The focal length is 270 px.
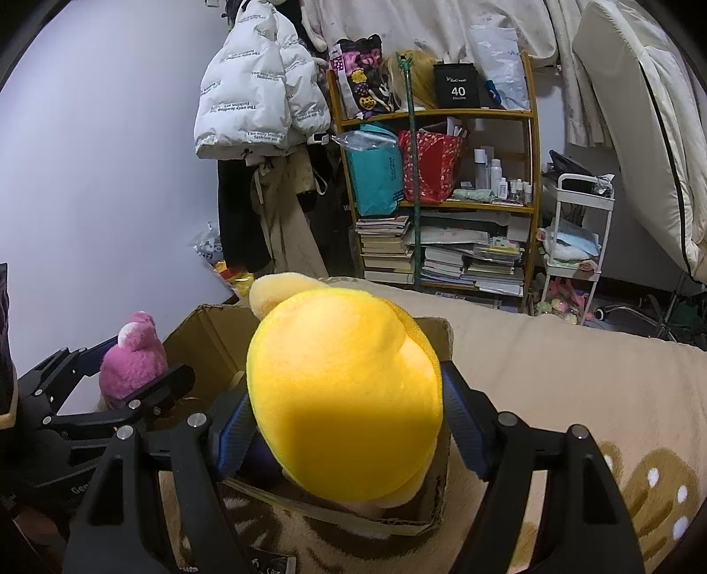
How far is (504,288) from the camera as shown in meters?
0.917

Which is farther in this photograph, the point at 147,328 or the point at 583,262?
the point at 583,262

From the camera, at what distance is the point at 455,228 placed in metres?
0.947

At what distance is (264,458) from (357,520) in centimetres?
12.6

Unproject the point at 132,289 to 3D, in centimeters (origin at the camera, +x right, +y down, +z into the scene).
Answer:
(-89.6, -1.7, 84.7)

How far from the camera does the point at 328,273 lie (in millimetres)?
1186

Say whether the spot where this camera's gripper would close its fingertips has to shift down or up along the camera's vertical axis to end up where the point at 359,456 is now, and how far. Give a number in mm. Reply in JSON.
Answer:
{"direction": "down", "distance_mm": 19}

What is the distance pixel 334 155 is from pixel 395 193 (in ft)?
1.232

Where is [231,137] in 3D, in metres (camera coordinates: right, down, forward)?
(-0.327, -0.423, 0.597)

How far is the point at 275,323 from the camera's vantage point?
10.1 centimetres

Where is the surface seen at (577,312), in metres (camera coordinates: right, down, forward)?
(0.818, 0.070, 0.740)

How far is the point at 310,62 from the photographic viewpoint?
678 millimetres

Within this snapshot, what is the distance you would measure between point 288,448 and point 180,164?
1.248 metres

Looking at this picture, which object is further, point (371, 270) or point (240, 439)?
point (371, 270)

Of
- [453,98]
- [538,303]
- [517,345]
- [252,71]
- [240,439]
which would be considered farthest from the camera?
[538,303]

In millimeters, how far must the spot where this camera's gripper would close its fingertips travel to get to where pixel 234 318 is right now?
172

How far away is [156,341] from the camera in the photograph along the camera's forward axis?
0.131 meters

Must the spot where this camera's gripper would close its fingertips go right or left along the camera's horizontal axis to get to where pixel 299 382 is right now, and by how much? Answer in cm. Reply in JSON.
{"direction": "left", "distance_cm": 1.9}

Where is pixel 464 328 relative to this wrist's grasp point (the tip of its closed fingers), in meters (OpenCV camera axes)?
(0.151, 0.011, 0.219)

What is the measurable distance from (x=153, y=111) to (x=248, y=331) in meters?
1.176

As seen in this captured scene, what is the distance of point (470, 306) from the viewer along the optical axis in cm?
38.5

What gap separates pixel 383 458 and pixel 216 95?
0.888 meters

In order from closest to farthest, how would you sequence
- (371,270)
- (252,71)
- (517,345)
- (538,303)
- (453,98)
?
(517,345) → (252,71) → (453,98) → (538,303) → (371,270)

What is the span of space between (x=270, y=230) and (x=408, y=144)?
2.015 ft

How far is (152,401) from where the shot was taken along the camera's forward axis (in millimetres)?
104

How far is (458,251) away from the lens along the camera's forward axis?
0.957m

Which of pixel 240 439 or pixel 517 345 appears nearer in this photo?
pixel 240 439
